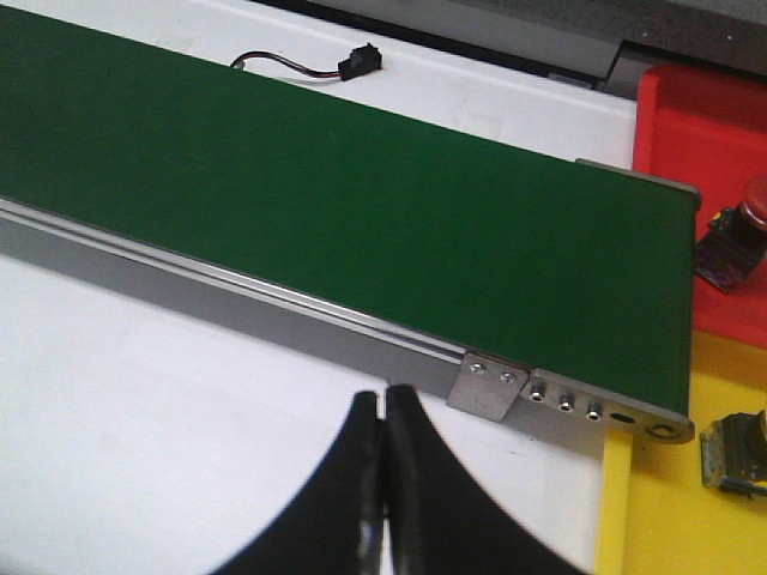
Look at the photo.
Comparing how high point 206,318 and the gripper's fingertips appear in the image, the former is higher.
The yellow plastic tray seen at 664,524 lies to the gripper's right.
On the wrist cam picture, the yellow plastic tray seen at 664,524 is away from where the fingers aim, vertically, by 17 cm down.
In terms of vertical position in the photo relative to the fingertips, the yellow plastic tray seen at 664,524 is further down.
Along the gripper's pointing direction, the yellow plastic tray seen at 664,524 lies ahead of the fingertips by 16 cm.
